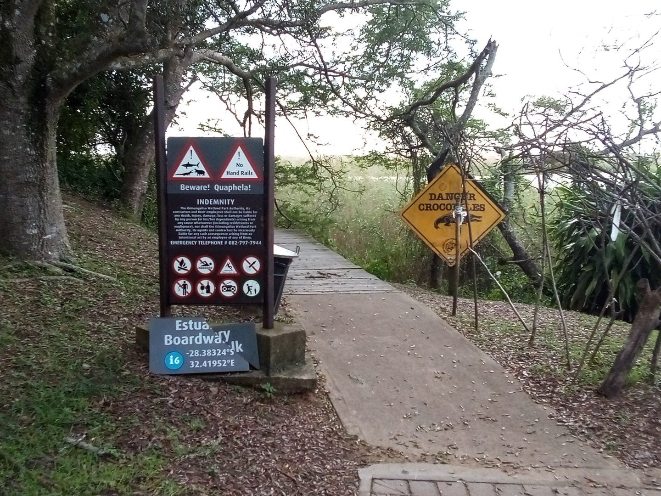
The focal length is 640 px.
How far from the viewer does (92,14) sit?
26.1ft

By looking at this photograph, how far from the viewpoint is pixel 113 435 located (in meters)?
3.76

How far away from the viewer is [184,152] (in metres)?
4.55

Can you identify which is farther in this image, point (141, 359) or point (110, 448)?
point (141, 359)

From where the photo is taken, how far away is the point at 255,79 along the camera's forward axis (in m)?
10.7

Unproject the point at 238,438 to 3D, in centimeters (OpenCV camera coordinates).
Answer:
(-57, 118, 394)

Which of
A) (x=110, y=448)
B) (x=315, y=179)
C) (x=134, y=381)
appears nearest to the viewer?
(x=110, y=448)

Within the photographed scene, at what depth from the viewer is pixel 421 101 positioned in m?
9.38

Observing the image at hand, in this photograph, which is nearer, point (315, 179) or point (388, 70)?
point (388, 70)

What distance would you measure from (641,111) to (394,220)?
916 centimetres

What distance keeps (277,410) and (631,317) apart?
656 centimetres

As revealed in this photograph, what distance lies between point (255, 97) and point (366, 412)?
375 inches

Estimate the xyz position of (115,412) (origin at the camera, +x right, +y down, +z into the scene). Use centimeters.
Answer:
(-134, 103, 396)

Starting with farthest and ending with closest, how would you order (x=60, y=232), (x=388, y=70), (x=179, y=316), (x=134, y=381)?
1. (x=388, y=70)
2. (x=60, y=232)
3. (x=179, y=316)
4. (x=134, y=381)

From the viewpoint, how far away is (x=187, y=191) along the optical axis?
4.57 meters

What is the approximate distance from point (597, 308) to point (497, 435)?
5985 mm

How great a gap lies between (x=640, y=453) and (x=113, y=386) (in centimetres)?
350

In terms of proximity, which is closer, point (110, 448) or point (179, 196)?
point (110, 448)

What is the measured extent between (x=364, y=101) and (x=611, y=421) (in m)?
7.25

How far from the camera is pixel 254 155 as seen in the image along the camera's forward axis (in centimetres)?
463

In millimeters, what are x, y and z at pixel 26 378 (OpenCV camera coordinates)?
(-1969, 843, 4098)

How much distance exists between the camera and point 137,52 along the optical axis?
547cm

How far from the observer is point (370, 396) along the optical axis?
4880mm
